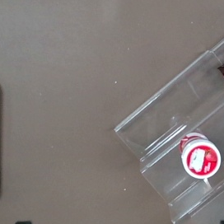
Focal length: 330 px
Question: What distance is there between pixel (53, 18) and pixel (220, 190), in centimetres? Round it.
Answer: 42

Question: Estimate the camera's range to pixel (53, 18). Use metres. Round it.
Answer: 0.61

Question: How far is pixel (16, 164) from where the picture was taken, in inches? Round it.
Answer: 26

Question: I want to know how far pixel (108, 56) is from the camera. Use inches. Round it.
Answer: 24

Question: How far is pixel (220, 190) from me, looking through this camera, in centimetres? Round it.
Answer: 52

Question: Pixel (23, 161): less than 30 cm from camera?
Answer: No

